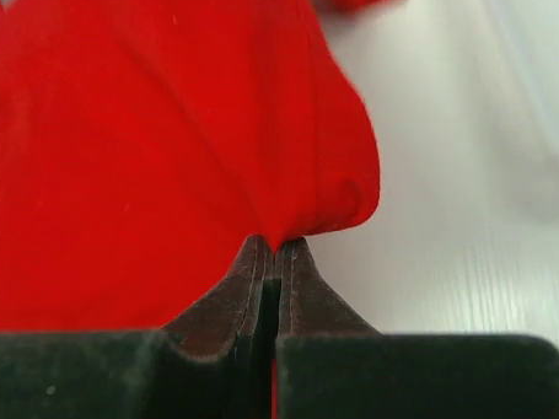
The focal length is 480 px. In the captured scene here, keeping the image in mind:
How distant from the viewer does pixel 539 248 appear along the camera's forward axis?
1.299 feet

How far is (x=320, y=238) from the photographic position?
0.451 meters

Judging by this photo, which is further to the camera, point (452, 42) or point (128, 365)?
point (452, 42)

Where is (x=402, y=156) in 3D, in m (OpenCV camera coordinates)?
(0.118, -0.051, 0.456)

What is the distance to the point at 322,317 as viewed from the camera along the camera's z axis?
8.4cm

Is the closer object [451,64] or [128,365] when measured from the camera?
[128,365]

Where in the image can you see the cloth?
(136, 133)

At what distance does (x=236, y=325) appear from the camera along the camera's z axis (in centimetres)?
8.1

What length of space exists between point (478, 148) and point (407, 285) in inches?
5.71

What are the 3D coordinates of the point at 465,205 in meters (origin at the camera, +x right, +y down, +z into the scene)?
(0.166, -0.003, 0.425)

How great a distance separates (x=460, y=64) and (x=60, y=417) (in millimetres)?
506

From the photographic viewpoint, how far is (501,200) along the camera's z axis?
417mm

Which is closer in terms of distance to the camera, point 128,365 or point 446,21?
point 128,365

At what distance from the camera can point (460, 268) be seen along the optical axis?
40.9 centimetres

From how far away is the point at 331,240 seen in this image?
0.448 m

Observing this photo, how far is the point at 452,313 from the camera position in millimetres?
399

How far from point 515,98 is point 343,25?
7.88 inches

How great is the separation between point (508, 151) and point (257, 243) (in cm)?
37.2
